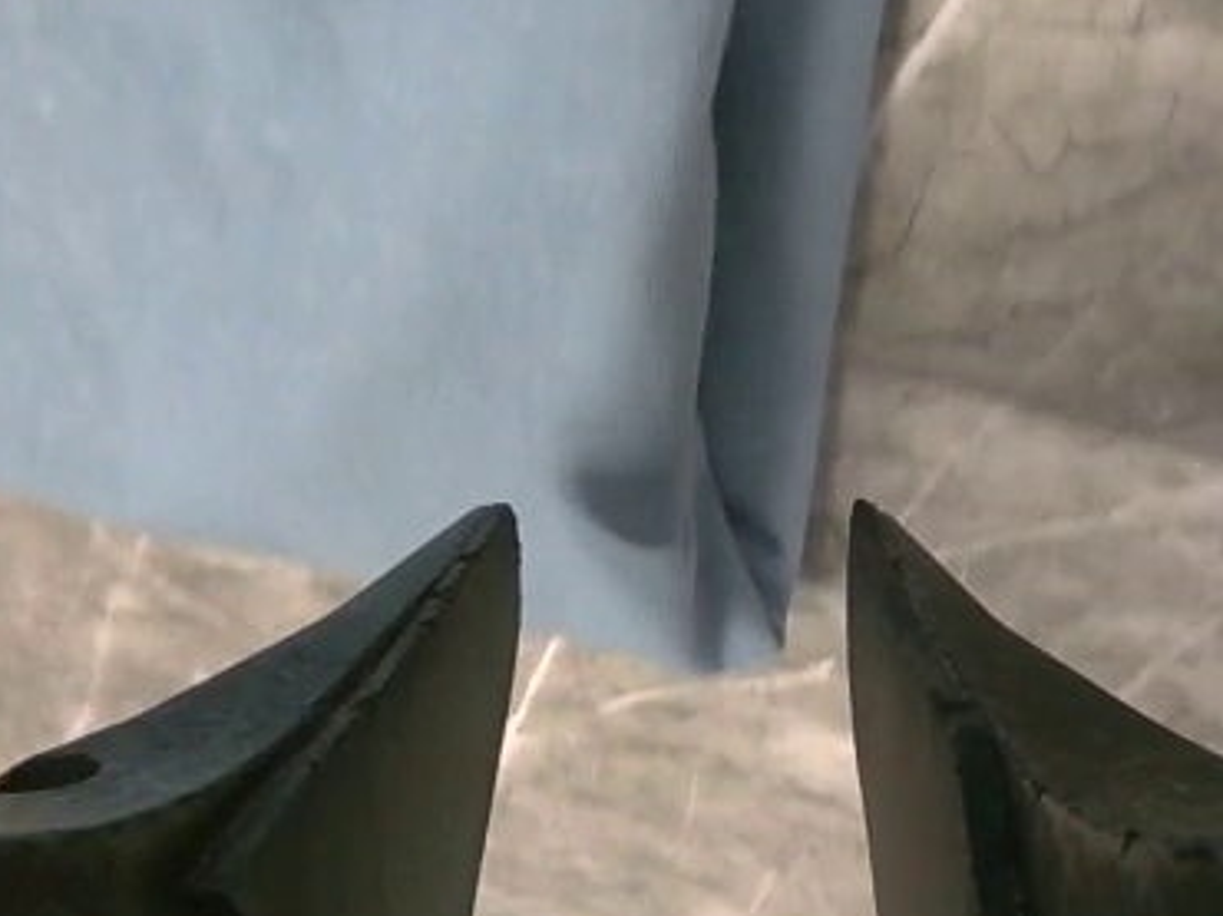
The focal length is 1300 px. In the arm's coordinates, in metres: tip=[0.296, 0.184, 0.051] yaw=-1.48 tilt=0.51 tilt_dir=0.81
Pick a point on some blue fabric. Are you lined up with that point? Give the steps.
Blue fabric: pixel (259, 51)
Where the gripper would land: (768, 409)
Error right in the picture ≈ -0.076 m
Error up in the picture ≈ 0.042 m
Picture right, in the arm's axes = (cos(yaw), sin(yaw)) = (cos(-1.48), sin(-1.48)) = (0.091, -0.996)
Picture up, in the arm's axes = (-sin(yaw), cos(yaw)) = (0.996, 0.091)
Move = error right * picture right + error up * picture up = -0.076 * (0.091, -0.996) + 0.042 * (0.996, 0.091) = (0.035, 0.080) m
Goal = tip + move = (0.296, 0.184) + (0.035, 0.080) = (0.331, 0.264) m
Distance to move = sqrt(0.035^2 + 0.080^2) = 0.087 m
Lined up (within 0.02 m)? 0.087 >= 0.02, so no
